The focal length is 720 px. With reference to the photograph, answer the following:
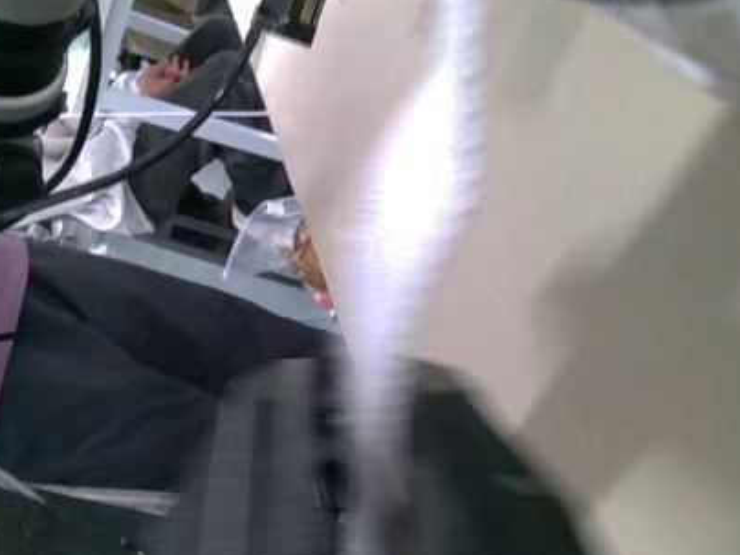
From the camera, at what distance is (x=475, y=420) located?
3.15 inches

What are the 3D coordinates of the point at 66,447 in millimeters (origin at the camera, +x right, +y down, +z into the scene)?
(-319, 179, 710)

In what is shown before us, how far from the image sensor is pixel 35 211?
289 mm

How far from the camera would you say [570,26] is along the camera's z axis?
0.460 ft

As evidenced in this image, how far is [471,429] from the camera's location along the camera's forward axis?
0.077 meters

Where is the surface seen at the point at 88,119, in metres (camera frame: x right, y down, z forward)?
(-0.112, -0.063, 0.276)

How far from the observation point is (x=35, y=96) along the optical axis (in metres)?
0.260

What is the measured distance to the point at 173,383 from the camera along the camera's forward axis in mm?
806

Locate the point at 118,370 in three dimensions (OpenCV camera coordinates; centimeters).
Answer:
(-28.3, 10.5, 77.1)

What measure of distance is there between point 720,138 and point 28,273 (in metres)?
0.795

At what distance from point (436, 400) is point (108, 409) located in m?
0.728

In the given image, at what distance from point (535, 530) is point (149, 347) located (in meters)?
0.823

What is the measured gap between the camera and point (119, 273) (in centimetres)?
85.4

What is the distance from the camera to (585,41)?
0.135 metres

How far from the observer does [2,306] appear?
0.731m
